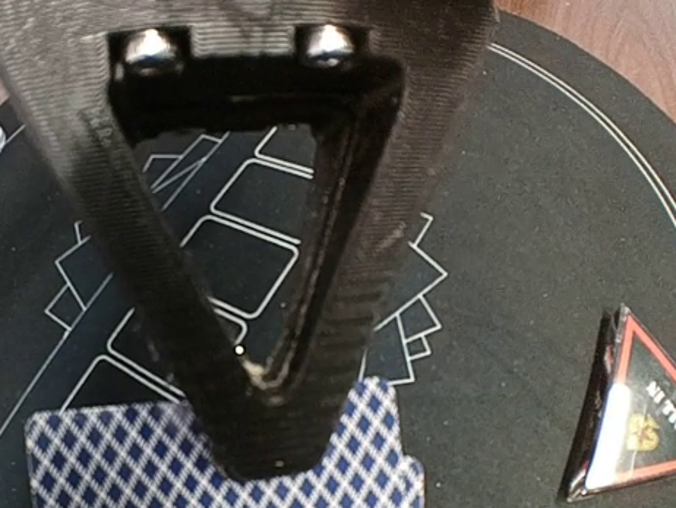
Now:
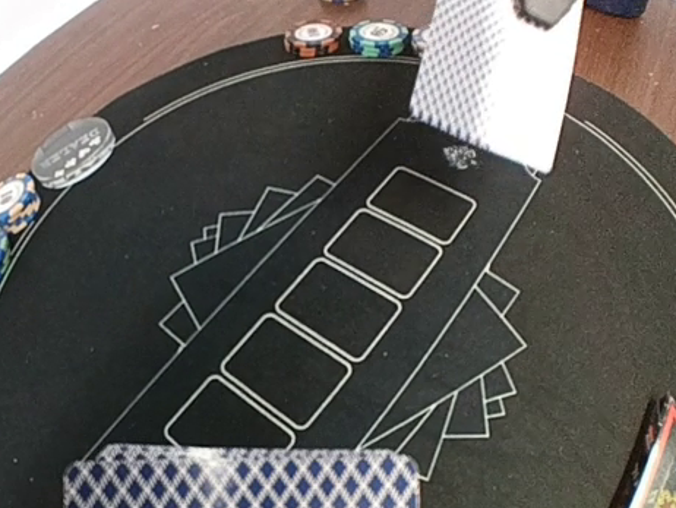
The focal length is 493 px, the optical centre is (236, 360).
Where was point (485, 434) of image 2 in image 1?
[409, 378]
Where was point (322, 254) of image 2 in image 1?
[209, 211]
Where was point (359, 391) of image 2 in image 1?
[256, 349]
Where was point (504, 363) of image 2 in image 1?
[422, 297]
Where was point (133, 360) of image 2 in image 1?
[21, 353]
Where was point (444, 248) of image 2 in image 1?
hidden
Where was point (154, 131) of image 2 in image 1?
hidden
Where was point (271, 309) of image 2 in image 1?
hidden
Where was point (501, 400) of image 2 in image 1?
[423, 337]
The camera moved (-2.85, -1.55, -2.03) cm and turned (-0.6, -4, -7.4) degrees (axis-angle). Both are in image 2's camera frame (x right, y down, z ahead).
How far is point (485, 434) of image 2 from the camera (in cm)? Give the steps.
Match in image 1: (409, 378)
Lens distortion: too large to triangulate
Depth ~ 16.6 cm
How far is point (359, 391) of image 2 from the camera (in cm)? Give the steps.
Match in image 1: (256, 349)
Lens distortion: small
Corrected for the turn = (256, 349) rotated by (0.6, 4, 7.4) degrees = (292, 349)
Disparity in x = 292 - 359 = -67 px
Pixels from centre = 292 - 236 = 56 px
Depth = (focal length * move right - pixels from centre * move ahead) / disparity = (493 * (-2.85) - 56 * (-2.03)) / (-67) = (-1405.05 - (-113.68)) / (-67) = -1291.37 / (-67) = 19.3 cm
